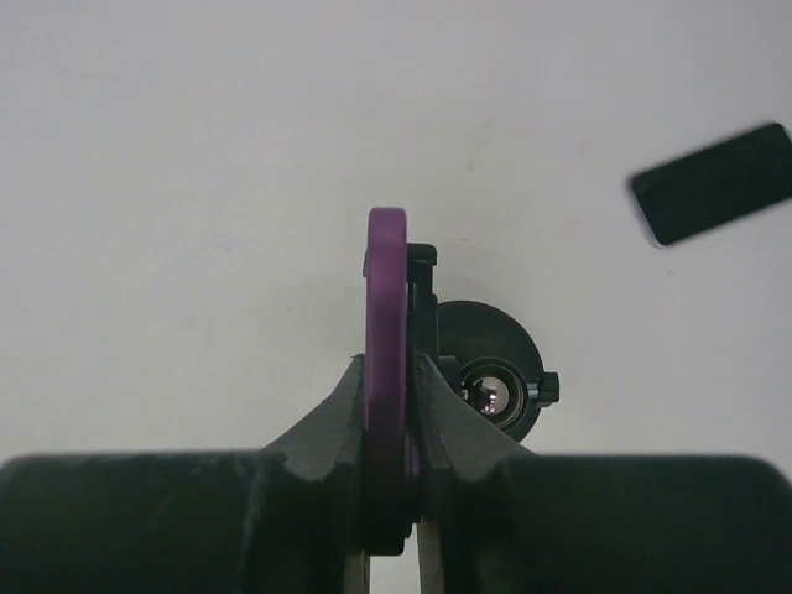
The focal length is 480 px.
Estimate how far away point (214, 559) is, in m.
0.032
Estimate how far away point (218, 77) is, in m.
0.451
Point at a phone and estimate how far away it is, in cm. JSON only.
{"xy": [735, 178], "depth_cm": 40.9}
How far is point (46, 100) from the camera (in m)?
0.454
